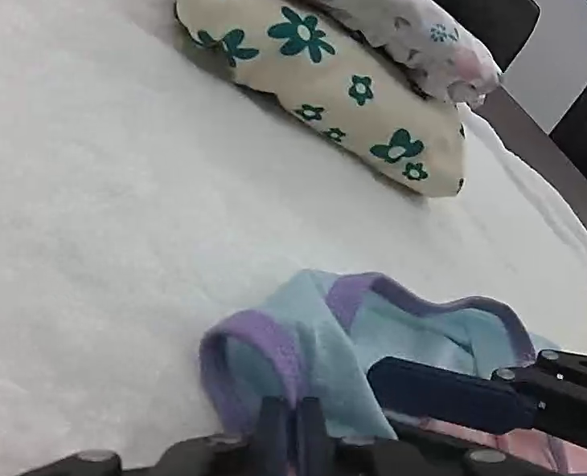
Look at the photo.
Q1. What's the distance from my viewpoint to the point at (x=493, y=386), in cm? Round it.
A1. Approximately 19cm.

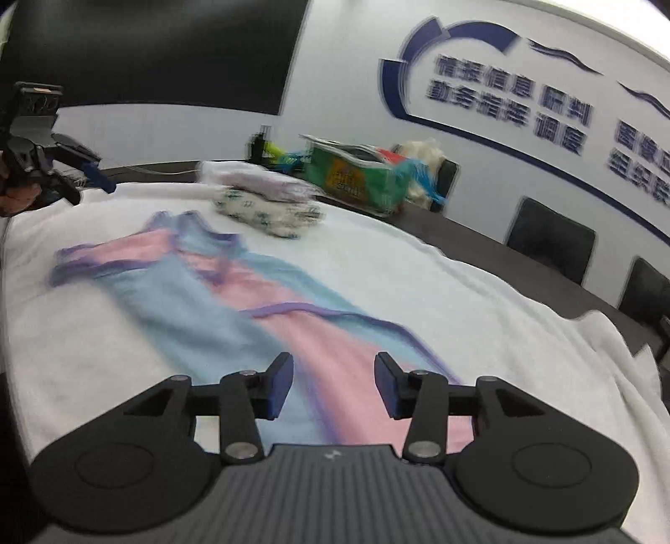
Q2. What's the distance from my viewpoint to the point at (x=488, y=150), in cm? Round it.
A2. Approximately 214cm.

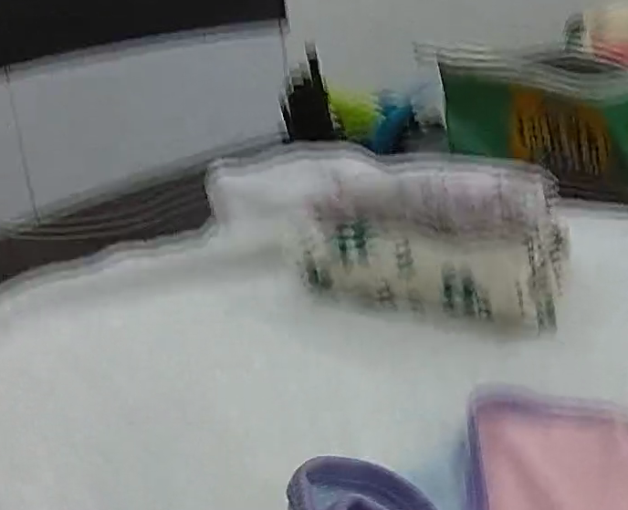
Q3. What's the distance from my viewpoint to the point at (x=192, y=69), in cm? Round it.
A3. Approximately 247cm.

